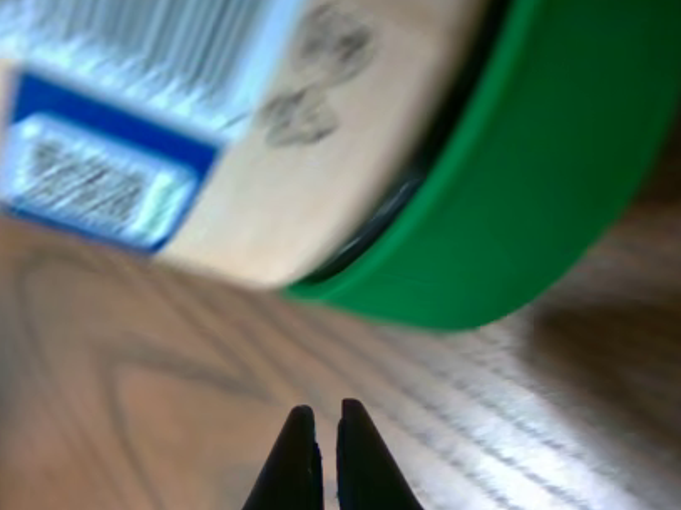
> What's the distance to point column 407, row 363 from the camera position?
Point column 407, row 363 sits about 0.141 metres away.
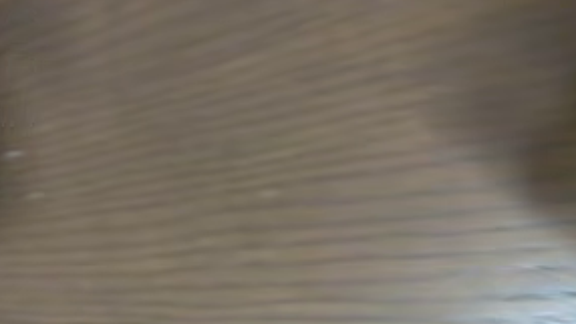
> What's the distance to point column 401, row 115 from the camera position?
Point column 401, row 115 sits about 0.159 metres away.
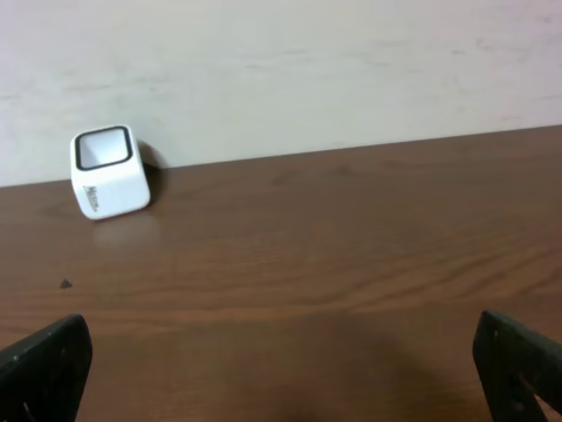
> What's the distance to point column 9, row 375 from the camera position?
Point column 9, row 375 sits about 0.067 metres away.
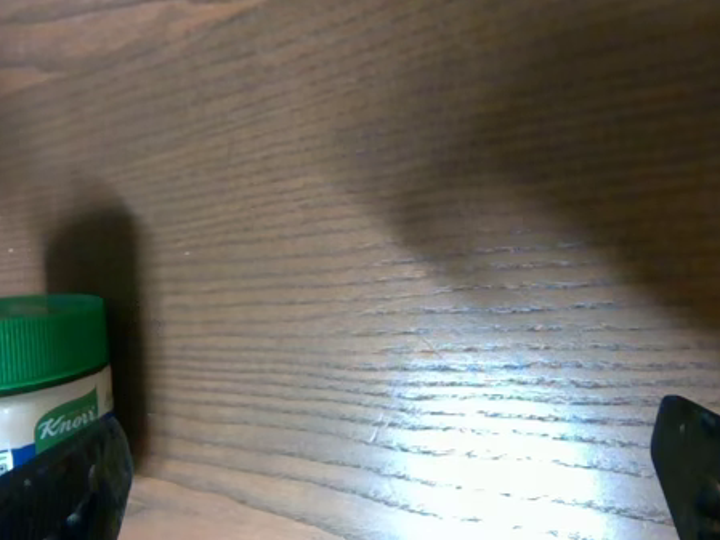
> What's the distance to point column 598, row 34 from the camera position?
Point column 598, row 34 sits about 0.126 metres away.
